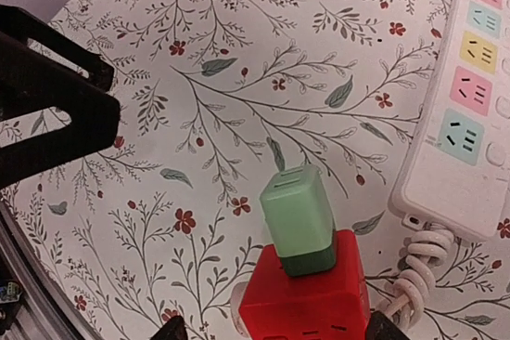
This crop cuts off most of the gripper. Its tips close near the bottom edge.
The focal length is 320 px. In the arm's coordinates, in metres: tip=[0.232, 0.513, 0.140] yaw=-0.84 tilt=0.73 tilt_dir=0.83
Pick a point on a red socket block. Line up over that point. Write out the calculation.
Red socket block: pixel (306, 321)
Where the gripper would land: (284, 310)
Offset right in the picture ≈ 0.010 m
Offset up in the picture ≈ -0.007 m
Picture right, in the arm's axes = (cos(yaw), sin(yaw)) = (cos(-0.84), sin(-0.84)) = (0.667, -0.745)
Picture up, in the arm's axes = (-sin(yaw), cos(yaw)) = (0.745, 0.667)
Move = offset right × picture right + offset up × picture up = 0.010 × (0.667, -0.745) + (-0.007) × (0.745, 0.667) = (0.001, -0.012) m
Target = tip + move = (0.232, 0.513) + (0.001, -0.012) = (0.233, 0.501) m
Length of the move = √(0.001² + (-0.012)²) = 0.012 m
Lined up already (within 0.02 m)? 0.012 < 0.02, so yes
